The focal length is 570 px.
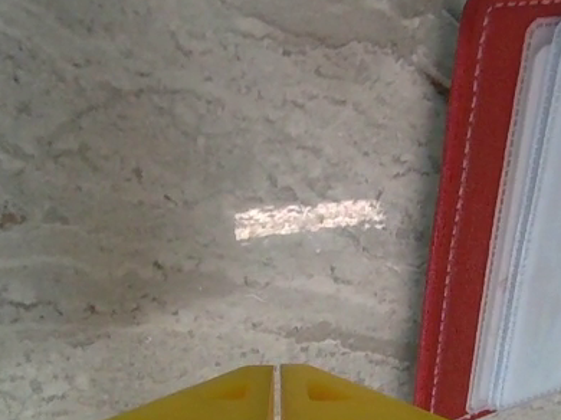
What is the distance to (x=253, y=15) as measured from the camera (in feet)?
0.295

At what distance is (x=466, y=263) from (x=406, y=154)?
2.8 cm

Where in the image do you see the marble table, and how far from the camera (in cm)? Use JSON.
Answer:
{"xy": [62, 69], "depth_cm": 8.3}

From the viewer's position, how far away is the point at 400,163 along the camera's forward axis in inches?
4.43

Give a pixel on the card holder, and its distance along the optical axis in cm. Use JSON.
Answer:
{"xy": [452, 199], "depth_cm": 11.2}

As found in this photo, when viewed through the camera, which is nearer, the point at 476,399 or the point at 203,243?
the point at 203,243

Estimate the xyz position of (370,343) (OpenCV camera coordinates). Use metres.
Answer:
(0.020, 0.030, 0.130)

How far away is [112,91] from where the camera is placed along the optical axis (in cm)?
8.7

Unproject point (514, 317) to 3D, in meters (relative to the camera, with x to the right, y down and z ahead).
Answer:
(0.053, 0.024, 0.131)

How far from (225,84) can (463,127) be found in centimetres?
4.6

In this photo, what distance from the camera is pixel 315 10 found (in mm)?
93

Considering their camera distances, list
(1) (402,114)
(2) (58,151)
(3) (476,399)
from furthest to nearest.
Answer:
(3) (476,399)
(1) (402,114)
(2) (58,151)

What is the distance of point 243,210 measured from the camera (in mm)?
104

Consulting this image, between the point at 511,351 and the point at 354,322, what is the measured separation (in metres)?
0.040

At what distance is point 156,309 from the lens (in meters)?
0.106

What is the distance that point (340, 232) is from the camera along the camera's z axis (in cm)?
11.4

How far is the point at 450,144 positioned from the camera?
107mm

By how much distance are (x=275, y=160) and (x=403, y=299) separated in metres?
0.048

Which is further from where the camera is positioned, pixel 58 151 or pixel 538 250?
pixel 538 250
